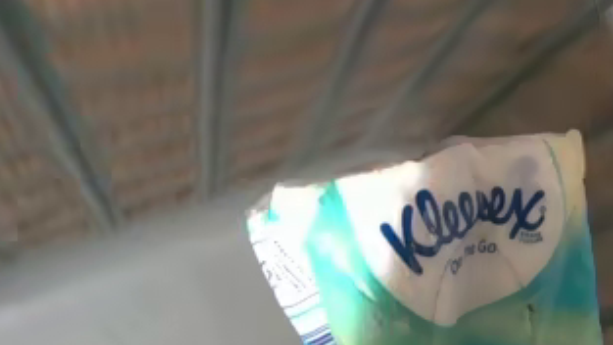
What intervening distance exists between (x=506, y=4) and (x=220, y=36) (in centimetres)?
8.3

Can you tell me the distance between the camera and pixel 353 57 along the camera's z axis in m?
0.178

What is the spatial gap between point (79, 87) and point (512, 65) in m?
0.127

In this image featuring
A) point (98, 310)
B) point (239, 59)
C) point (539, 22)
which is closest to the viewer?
point (239, 59)

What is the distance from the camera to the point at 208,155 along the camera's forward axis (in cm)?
20.8

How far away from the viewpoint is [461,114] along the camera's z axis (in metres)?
0.233

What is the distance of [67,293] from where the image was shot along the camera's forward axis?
24.1 centimetres

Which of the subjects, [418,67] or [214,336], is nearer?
[418,67]

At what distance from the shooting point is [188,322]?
25.2 centimetres

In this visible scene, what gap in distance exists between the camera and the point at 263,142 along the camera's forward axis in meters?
0.215

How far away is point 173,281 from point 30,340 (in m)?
0.052

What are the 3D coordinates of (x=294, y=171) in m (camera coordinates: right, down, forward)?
(-0.004, 0.000, 0.264)

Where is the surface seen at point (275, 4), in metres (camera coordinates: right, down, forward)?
(-0.006, -0.035, 0.139)

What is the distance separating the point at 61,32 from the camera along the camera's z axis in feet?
0.405

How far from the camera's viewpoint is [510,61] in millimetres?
197

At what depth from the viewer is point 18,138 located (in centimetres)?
15.3

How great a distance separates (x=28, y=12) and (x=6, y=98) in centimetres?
2.7

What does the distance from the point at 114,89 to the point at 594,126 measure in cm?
14.4

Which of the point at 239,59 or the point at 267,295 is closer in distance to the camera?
the point at 239,59

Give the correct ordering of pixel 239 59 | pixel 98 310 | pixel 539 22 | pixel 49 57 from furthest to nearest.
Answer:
pixel 98 310, pixel 539 22, pixel 239 59, pixel 49 57

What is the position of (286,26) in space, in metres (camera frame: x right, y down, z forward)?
(-0.004, -0.033, 0.149)

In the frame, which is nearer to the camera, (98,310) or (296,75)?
(296,75)
